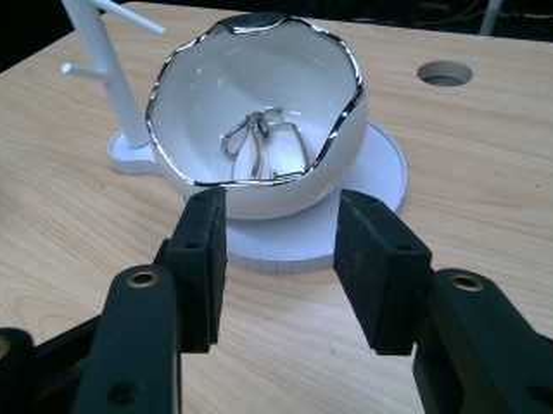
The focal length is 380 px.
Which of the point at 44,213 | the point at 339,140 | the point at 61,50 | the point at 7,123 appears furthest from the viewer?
the point at 61,50

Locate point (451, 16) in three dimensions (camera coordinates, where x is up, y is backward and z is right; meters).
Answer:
(0.881, -1.779, 0.806)

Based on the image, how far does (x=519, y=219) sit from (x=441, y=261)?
0.207 feet

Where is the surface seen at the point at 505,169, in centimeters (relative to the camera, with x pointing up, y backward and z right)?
(2.7, -28.4, 16.7)

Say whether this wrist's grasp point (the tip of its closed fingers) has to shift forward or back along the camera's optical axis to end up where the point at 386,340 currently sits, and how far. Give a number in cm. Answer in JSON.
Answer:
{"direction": "back", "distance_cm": 2.8}

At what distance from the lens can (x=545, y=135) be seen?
0.304m

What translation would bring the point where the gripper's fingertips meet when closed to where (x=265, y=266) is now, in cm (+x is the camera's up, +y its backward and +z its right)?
(-2.9, -12.7, -0.9)

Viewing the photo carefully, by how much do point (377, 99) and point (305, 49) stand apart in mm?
134

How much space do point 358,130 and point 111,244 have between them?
0.637 ft

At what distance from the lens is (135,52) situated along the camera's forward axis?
492mm

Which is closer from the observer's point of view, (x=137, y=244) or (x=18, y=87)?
(x=137, y=244)

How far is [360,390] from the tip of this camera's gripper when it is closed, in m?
0.124

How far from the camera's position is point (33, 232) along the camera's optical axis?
11.47 inches

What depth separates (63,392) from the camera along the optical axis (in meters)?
0.059

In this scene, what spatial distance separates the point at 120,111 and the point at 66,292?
0.149 meters

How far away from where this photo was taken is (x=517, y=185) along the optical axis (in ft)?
0.897

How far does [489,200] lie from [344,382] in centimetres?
16.2

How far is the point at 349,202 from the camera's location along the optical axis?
0.101 m

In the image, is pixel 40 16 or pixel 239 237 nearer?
pixel 239 237

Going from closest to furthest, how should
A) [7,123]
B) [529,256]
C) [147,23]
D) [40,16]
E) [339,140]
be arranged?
[339,140], [529,256], [147,23], [7,123], [40,16]

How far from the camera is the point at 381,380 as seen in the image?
0.641ft

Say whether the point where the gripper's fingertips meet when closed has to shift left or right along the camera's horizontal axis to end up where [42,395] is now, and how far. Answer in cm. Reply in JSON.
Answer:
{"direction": "left", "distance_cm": 3.8}

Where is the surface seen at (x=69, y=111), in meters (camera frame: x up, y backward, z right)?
(0.110, -0.411, -0.235)

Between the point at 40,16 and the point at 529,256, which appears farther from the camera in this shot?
the point at 40,16

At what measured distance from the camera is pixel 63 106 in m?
0.421

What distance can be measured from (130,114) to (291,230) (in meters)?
0.171

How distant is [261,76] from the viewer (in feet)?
0.929
